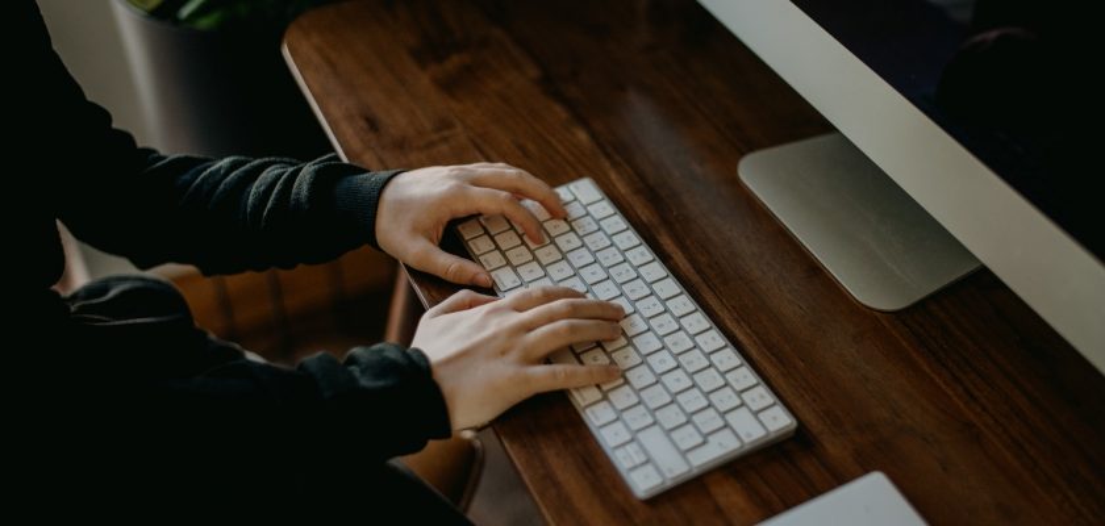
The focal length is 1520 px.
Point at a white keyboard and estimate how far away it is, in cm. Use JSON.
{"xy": [653, 350], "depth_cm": 108.4}
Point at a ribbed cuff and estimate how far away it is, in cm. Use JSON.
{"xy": [362, 200], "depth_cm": 118.4}
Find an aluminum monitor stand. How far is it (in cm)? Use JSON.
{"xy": [857, 220], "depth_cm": 122.5}
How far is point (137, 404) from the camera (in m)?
1.04
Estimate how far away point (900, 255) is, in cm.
119.4
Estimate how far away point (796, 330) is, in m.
1.13
